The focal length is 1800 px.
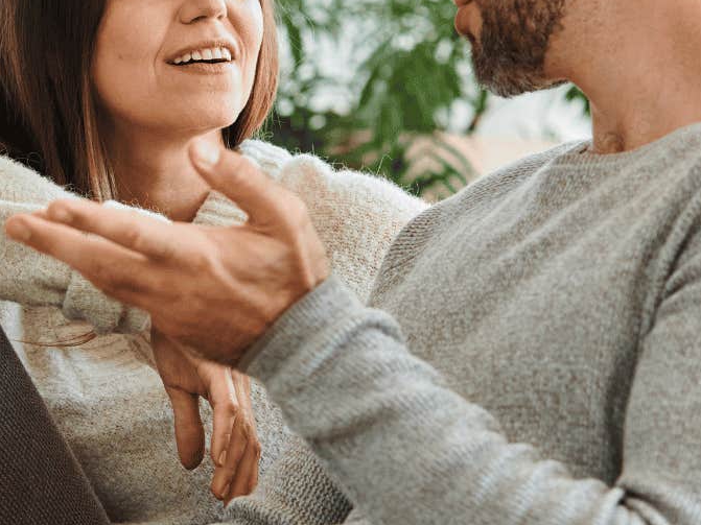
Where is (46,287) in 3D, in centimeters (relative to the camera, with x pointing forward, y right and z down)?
(151, -26, 2)

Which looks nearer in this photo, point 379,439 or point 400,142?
point 379,439

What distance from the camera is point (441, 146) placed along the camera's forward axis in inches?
111

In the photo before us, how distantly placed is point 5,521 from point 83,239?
53cm

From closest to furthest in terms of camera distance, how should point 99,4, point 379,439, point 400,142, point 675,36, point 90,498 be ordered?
point 379,439 → point 675,36 → point 90,498 → point 99,4 → point 400,142

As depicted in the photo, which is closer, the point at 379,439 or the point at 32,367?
the point at 379,439

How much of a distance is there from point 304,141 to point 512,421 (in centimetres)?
197

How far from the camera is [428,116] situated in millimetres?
2879

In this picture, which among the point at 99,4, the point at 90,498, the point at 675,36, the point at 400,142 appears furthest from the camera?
the point at 400,142

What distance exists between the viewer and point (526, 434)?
1.06 metres

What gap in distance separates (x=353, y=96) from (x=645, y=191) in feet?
6.70

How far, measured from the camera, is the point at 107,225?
1.02m

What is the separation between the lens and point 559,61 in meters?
1.25

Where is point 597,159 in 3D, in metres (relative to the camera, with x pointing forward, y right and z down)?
(1.24, 0.17, -0.07)

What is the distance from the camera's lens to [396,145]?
9.35 ft

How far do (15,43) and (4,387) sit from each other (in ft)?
1.51

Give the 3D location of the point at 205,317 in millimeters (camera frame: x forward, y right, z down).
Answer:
(993, -80, 31)

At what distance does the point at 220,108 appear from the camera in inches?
70.3

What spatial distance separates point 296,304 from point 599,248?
0.70 feet

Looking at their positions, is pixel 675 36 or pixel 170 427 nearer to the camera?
pixel 675 36

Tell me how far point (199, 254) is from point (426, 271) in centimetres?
33

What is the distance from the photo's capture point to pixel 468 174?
9.23 feet

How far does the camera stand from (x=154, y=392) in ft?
5.37
